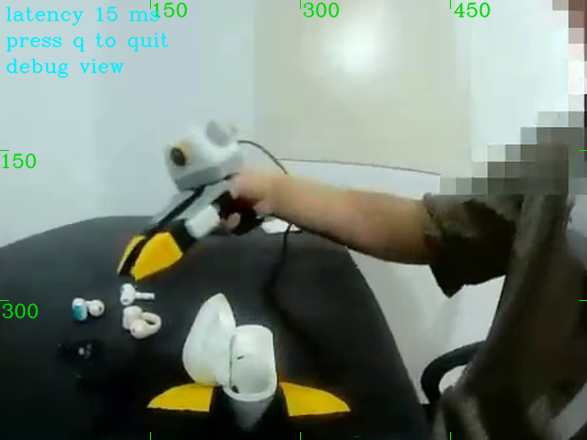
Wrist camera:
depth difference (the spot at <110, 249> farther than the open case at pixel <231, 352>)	258 mm
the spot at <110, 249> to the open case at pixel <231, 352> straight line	361 mm
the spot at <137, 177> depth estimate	684 mm
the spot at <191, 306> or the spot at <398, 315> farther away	the spot at <398, 315>
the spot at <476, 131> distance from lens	658 mm
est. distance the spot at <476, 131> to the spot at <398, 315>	587 mm
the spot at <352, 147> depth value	682 mm
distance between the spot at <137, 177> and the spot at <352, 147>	581 mm
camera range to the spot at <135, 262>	213 mm
